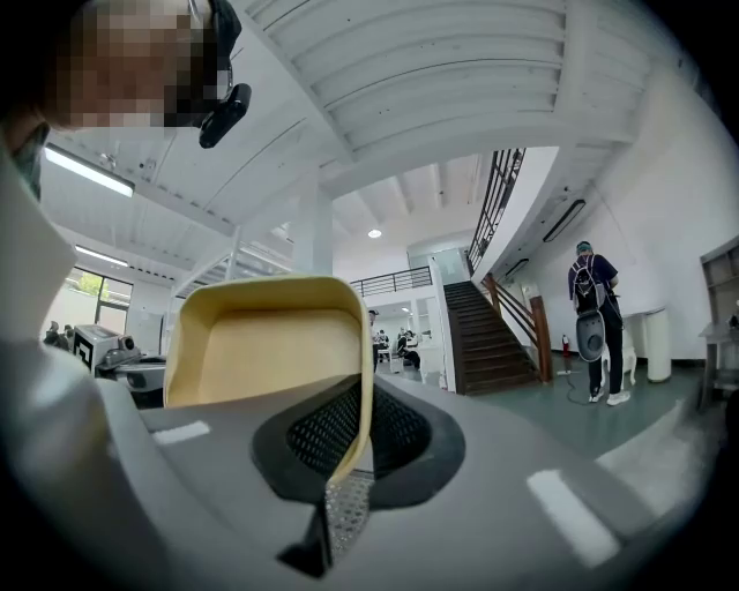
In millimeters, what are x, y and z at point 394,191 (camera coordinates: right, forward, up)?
(1068, 6097, 3877)

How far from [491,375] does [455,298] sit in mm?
3245

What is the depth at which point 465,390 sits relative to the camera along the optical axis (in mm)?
2225

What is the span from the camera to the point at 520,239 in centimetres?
248.6

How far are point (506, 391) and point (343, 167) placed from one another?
336.2cm

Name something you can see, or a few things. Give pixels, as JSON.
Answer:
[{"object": "backpack", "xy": [589, 311]}]

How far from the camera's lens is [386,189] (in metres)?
6.039

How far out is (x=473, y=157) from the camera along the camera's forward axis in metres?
4.316

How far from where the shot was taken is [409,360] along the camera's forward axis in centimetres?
483.8

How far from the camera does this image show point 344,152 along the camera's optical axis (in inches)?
47.58

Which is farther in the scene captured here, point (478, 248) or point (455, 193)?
point (455, 193)

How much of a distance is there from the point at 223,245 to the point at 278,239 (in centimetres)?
376.3

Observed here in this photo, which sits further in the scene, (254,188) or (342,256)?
(342,256)

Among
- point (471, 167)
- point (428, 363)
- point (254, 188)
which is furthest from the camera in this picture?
point (471, 167)

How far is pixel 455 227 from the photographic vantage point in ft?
21.628

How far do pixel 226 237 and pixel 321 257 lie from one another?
6.144ft

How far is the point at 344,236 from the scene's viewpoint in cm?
821.6

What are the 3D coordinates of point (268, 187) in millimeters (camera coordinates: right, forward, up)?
(-1091, 1637, 1174)
